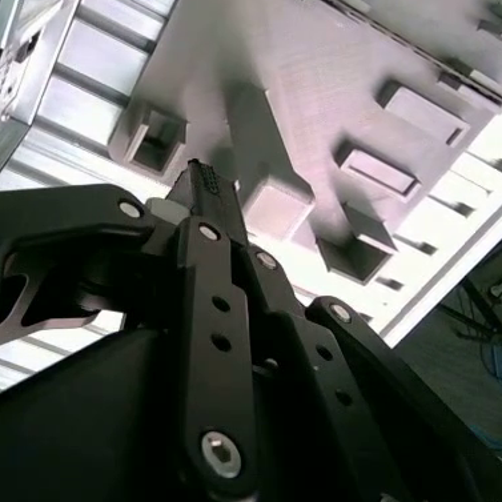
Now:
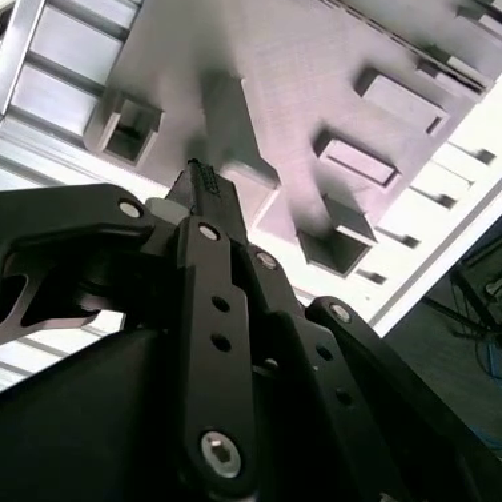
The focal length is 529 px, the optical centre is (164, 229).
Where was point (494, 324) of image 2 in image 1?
[500, 326]
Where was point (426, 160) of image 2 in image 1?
[446, 170]
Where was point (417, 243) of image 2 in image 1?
[434, 250]
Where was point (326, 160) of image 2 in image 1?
[347, 170]
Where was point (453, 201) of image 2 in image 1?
[471, 209]
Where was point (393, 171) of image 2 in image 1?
[413, 180]
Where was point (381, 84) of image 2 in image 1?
[403, 96]
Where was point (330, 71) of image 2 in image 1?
[353, 82]
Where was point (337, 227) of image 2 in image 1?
[358, 235]
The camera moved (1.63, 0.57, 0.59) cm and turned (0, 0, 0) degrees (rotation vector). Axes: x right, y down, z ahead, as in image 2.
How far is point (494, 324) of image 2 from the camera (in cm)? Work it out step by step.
Match in image 1: (500, 326)
Lens distortion: small
With the camera's turn undone = (500, 326) rotated by (0, 0, 0) degrees = (500, 326)
Disparity in x = 500 - 494 = 6 px, too small to triangulate
Depth ≈ 108.9 cm
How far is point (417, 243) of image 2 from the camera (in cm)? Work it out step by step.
Match in image 1: (434, 250)
Lens distortion: small
With the camera's turn undone = (434, 250) rotated by (0, 0, 0) degrees = (434, 250)
Disparity in x = 434 - 417 = 17 px
Pixels from centre = 434 - 164 = 270 px
Depth = (focal length * move right - pixels from centre * move ahead) / disparity = (529 * 1.63 - 270 * 0.59) / 17 = (862.27 - 159.3) / 17 = 702.97 / 17 = 41.4 cm
